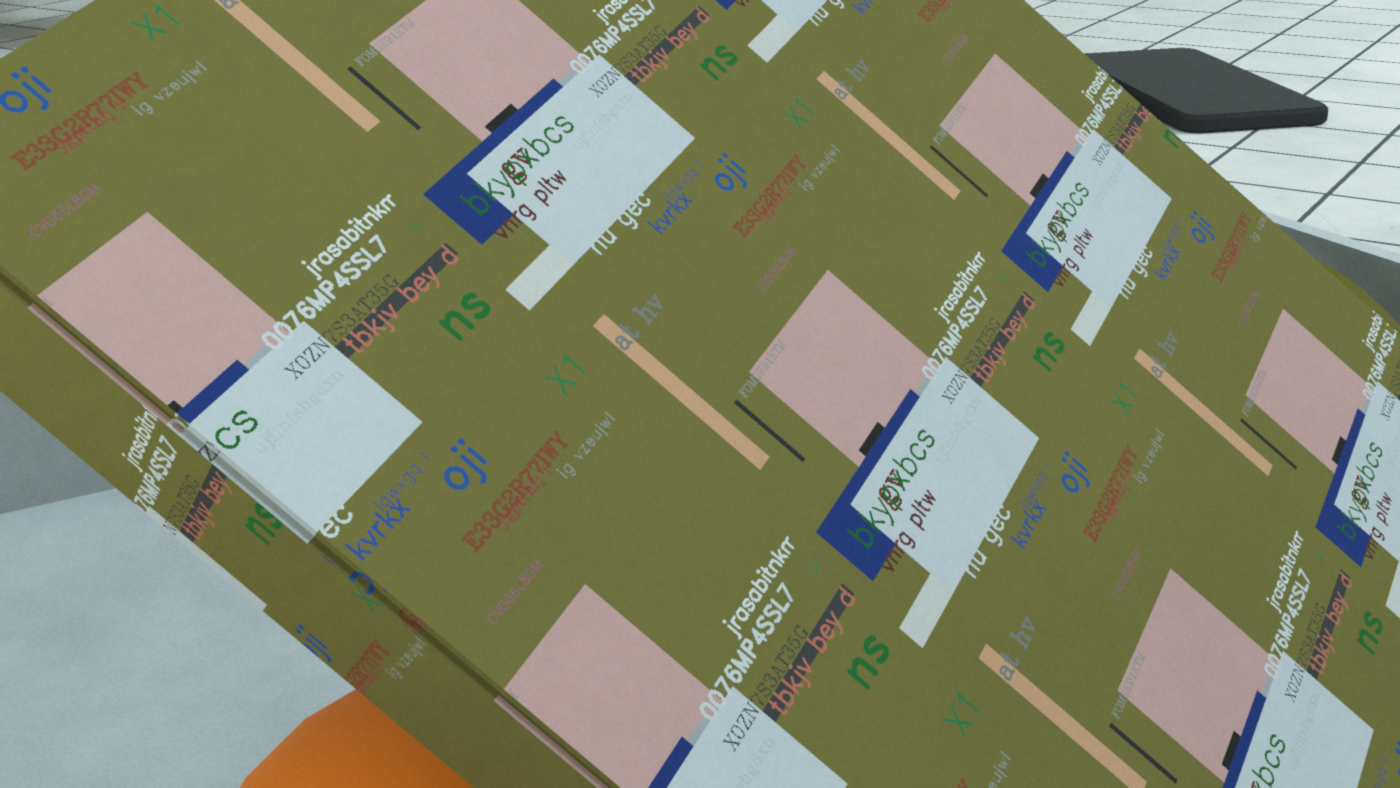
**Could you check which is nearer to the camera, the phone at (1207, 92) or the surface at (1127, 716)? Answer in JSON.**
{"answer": "surface at (1127, 716)"}

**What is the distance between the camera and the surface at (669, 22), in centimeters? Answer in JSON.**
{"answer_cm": 19.3}

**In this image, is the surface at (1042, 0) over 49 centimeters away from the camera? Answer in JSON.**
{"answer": true}

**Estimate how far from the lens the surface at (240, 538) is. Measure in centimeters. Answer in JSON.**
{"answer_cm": 14.8}

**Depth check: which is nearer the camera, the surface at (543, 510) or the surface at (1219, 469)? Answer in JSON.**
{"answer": "surface at (543, 510)"}

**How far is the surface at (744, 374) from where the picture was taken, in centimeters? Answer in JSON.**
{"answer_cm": 17.3}

